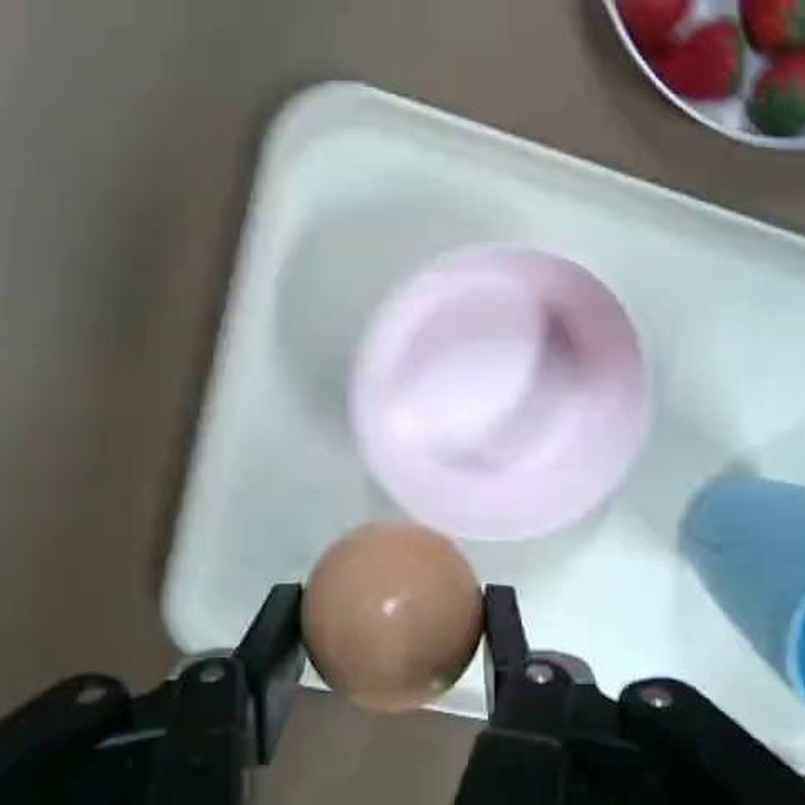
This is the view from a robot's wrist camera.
**teleop here, will the bowl fit between the pads at 30 cm open? Answer yes or no.**
yes

**farther from camera: the bowl or the brown egg?**
the bowl

